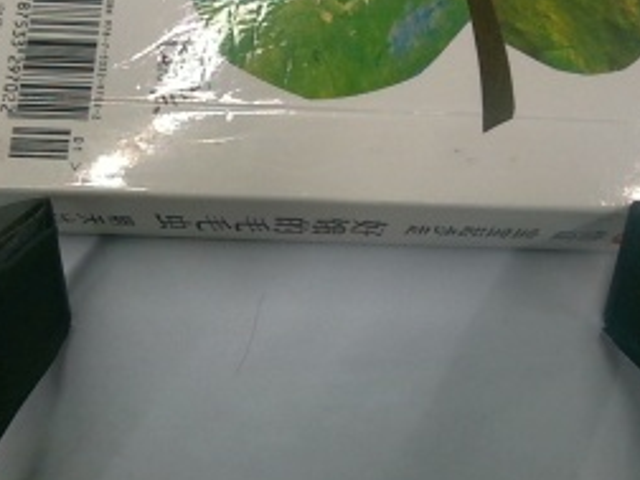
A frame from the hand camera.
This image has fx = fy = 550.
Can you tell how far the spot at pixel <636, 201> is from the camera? Around 0.081 meters.
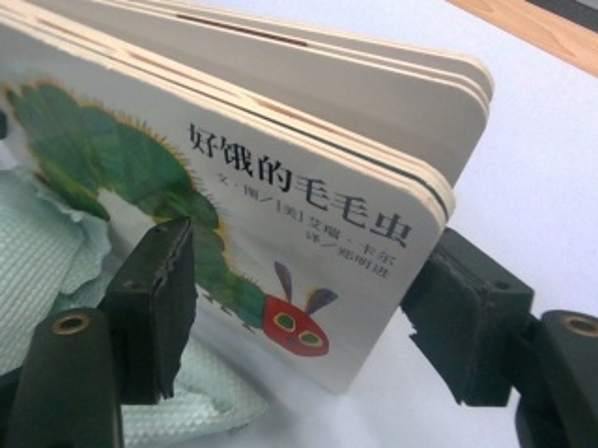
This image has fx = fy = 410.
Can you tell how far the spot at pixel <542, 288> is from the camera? Around 0.203 meters.
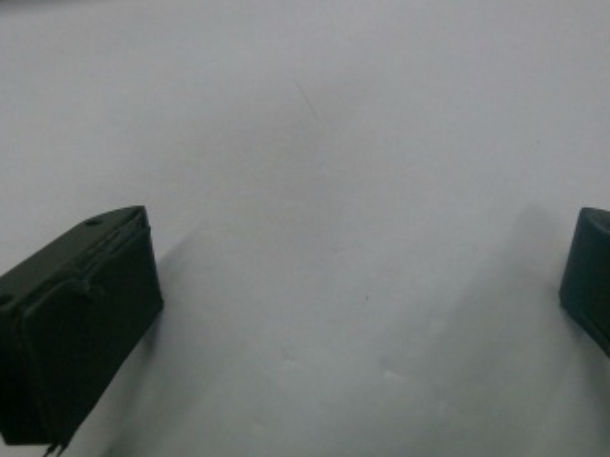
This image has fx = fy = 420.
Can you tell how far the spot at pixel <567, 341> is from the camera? Around 0.088 meters.
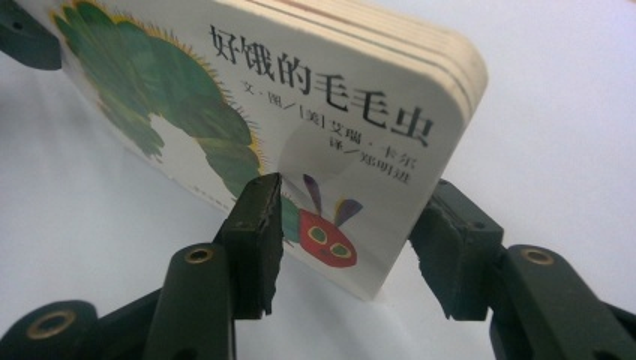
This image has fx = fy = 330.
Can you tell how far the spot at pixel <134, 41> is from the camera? Around 0.089 meters.
